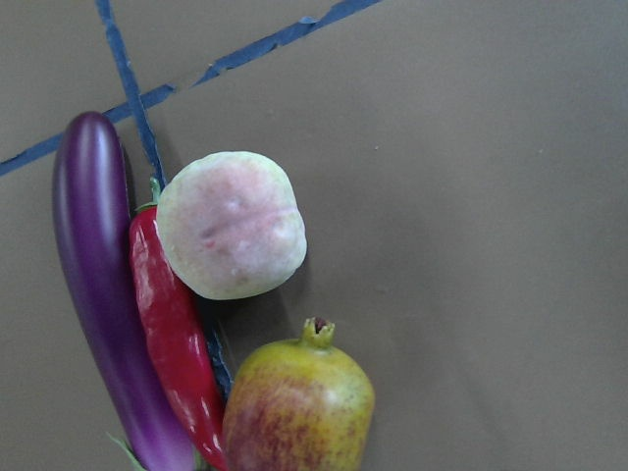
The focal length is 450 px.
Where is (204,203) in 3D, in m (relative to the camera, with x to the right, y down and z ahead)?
(-0.052, -0.014, 0.212)

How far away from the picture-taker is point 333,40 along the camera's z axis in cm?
27.5

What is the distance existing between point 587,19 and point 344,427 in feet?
0.82

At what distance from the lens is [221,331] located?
0.912ft

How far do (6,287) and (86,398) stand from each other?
0.317 ft

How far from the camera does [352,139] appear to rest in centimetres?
27.0

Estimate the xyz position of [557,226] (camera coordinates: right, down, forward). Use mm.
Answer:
(132, -4, 247)

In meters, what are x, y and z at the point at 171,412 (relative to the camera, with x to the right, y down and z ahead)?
(-0.079, 0.098, 0.248)

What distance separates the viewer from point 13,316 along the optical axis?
0.31 m

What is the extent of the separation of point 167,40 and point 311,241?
163 millimetres

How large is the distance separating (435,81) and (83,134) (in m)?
0.21

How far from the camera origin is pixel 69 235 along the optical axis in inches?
10.22

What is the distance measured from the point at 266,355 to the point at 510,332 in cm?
13.4

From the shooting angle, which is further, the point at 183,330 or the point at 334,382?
the point at 183,330

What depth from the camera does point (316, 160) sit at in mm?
273

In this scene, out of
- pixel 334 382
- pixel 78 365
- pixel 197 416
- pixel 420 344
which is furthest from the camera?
pixel 78 365

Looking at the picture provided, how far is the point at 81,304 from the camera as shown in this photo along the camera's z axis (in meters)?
0.26

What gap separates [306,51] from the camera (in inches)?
10.93

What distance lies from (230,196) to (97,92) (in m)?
0.16

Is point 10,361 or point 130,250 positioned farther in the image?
point 10,361

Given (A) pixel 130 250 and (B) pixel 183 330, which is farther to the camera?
(A) pixel 130 250

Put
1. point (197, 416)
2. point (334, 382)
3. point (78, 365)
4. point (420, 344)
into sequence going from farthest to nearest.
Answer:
point (78, 365) > point (420, 344) > point (197, 416) > point (334, 382)

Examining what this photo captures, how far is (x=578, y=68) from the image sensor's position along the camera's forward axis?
24.9cm
